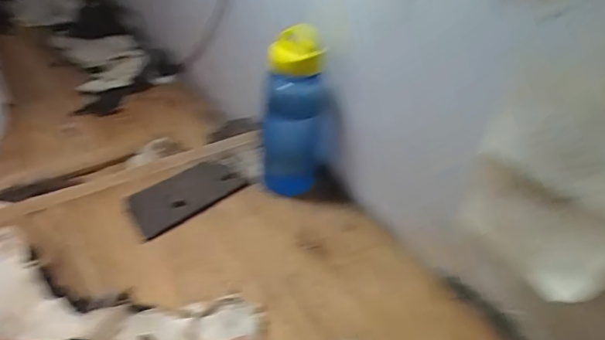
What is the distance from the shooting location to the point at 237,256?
521 mm

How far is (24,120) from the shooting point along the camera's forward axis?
0.802 m

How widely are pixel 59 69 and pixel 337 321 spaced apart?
901mm

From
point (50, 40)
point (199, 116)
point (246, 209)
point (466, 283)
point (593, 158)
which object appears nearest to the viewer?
point (593, 158)

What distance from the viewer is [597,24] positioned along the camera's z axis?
31.8 centimetres

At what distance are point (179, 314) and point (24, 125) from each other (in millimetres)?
561

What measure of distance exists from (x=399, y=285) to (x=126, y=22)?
3.371 ft

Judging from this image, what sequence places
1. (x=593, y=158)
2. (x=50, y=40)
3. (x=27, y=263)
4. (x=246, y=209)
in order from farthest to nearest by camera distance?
(x=50, y=40) > (x=246, y=209) > (x=27, y=263) > (x=593, y=158)

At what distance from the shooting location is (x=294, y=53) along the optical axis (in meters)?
0.550

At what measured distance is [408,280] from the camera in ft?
1.732

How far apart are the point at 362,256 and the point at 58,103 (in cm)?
71.1

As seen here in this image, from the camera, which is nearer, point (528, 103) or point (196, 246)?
point (528, 103)

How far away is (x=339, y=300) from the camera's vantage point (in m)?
0.498

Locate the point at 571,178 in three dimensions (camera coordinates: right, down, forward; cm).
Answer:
(22.6, 0.7, 36.2)

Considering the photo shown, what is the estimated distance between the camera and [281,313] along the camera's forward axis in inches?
18.49

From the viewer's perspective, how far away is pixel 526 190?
400 millimetres

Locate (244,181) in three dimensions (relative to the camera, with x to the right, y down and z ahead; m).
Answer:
(-0.086, 0.017, 0.635)

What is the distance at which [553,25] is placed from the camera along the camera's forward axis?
33.9 cm

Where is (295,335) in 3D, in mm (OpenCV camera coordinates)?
(-7, 176, 456)

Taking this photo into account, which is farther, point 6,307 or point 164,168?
point 164,168

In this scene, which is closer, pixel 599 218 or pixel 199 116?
pixel 599 218

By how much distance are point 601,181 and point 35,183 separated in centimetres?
68.8

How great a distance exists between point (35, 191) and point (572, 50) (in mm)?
656
